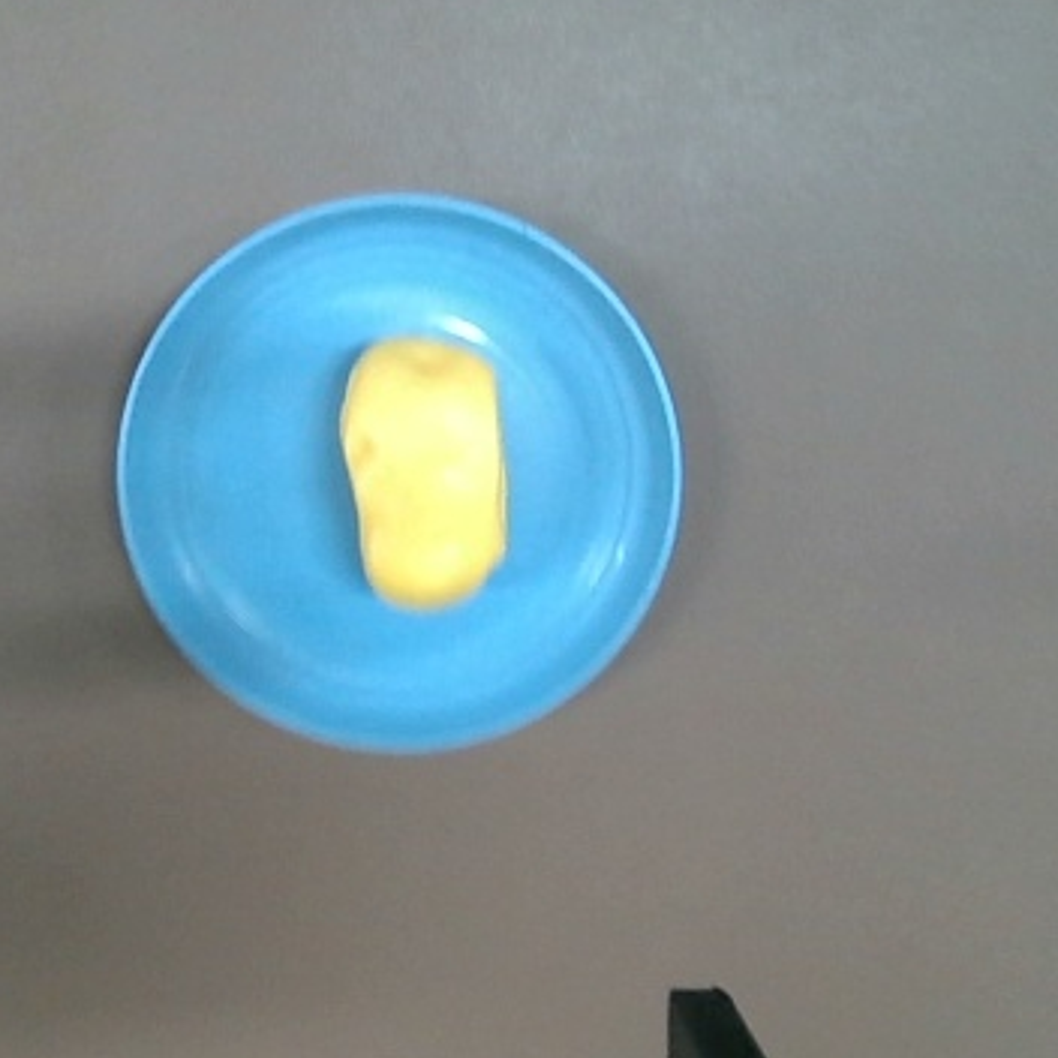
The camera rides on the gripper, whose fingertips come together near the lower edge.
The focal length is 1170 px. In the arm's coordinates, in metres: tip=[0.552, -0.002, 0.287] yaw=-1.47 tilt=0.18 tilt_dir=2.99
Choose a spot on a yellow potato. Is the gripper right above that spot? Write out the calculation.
Yellow potato: at (419, 404)
Going straight down, the gripper lands at: (395, 563)
Offset right in the image ≈ 0.007 m
Offset up in the image ≈ 0.053 m
Image right, in the arm's axes = (cos(yaw), sin(yaw)) = (cos(-1.47), sin(-1.47)) = (0.101, -0.995)
Image up, in the arm's axes = (-sin(yaw), cos(yaw)) = (0.995, 0.101)
Move = offset right * image right + offset up * image up = 0.007 * (0.101, -0.995) + 0.053 * (0.995, 0.101) = (0.053, -0.002) m
Goal = tip + move = (0.552, -0.002) + (0.053, -0.002) = (0.605, -0.004) m
Distance to move = sqrt(0.053^2 + (-0.002)^2) = 0.053 m
Lined up (within 0.02 m)? 0.053 >= 0.02, so no
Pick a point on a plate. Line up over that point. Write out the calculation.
Plate: at (232, 482)
Going straight down, the gripper lands at: (395, 563)
Offset right in the image ≈ -0.061 m
Offset up in the image ≈ 0.020 m
Image right, in the arm's axes = (cos(yaw), sin(yaw)) = (cos(-1.47), sin(-1.47)) = (0.101, -0.995)
Image up, in the arm's axes = (-sin(yaw), cos(yaw)) = (0.995, 0.101)
Move = offset right * image right + offset up * image up = -0.061 * (0.101, -0.995) + 0.020 * (0.995, 0.101) = (0.014, 0.063) m
Goal = tip + move = (0.552, -0.002) + (0.014, 0.063) = (0.566, 0.061) m
Distance to move = sqrt(0.014^2 + 0.063^2) = 0.065 m
Lined up before the move (within 0.02 m)? 0.065 >= 0.02, so no
